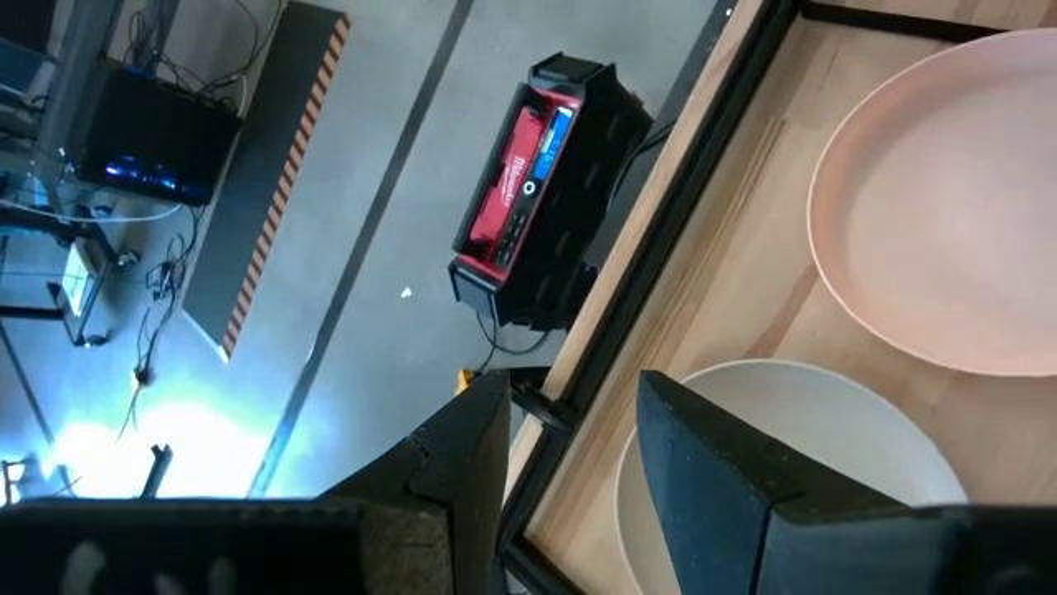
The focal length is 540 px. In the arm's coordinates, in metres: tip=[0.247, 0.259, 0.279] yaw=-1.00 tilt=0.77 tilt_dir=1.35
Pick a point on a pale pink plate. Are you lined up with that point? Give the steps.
Pale pink plate: at (933, 187)
Going straight down, the gripper lands at: (800, 395)
Offset right in the image ~ 0.083 m
Offset up in the image ~ 0.122 m
Image right, in the arm's axes = (cos(yaw), sin(yaw)) = (cos(-1.00), sin(-1.00)) = (0.540, -0.841)
Image up, in the arm's axes = (-sin(yaw), cos(yaw)) = (0.841, 0.540)
Move = offset right * image right + offset up * image up = 0.083 * (0.540, -0.841) + 0.122 * (0.841, 0.540) = (0.147, -0.004) m
New position = tip + move = (0.247, 0.259) + (0.147, -0.004) = (0.394, 0.255) m
Distance to move = sqrt(0.147**2 + (-0.004)**2) = 0.147 m
Lined up (within 0.02 m)? 0.147 >= 0.02, so no
